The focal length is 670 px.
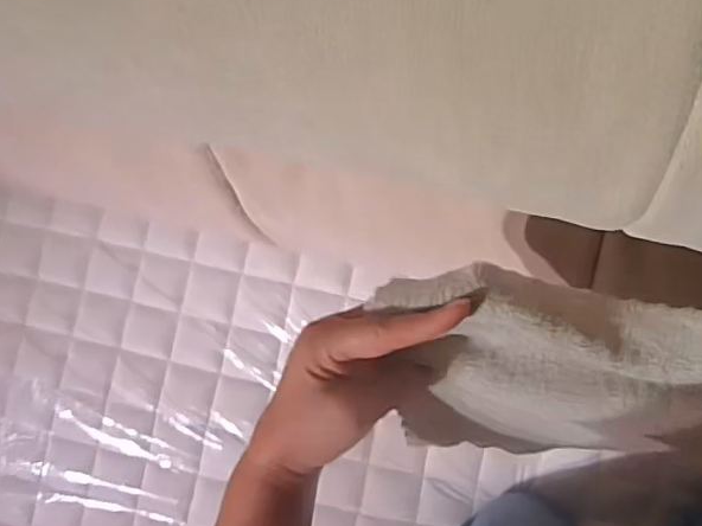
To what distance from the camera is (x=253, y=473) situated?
0.387 m

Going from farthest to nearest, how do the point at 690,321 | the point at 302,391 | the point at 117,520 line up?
the point at 117,520
the point at 302,391
the point at 690,321

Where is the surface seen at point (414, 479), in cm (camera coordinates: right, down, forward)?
(8.4, 27.7, 85.0)

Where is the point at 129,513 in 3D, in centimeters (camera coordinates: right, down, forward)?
(-28.3, 33.3, 95.5)

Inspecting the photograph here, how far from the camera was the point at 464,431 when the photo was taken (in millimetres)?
477

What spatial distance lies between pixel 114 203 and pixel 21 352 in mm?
236

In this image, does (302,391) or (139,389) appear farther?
(139,389)

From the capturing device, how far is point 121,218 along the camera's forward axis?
98.2 centimetres

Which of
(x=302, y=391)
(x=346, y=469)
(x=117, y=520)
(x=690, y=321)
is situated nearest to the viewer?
(x=690, y=321)

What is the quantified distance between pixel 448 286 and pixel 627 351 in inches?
4.06

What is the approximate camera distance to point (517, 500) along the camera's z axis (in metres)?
0.795

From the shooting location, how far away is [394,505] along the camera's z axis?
852 mm

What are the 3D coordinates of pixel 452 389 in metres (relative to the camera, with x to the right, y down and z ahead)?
(0.064, 0.079, 0.411)

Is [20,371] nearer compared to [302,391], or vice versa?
[302,391]

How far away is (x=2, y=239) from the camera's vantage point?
101.9cm

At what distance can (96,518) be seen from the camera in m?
0.967

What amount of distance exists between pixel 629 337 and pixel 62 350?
82.9cm

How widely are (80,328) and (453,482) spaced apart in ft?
1.769

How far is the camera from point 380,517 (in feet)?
2.807

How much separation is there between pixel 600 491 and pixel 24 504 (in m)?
0.760

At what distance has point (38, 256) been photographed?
102.2 cm

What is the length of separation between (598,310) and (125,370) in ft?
2.462
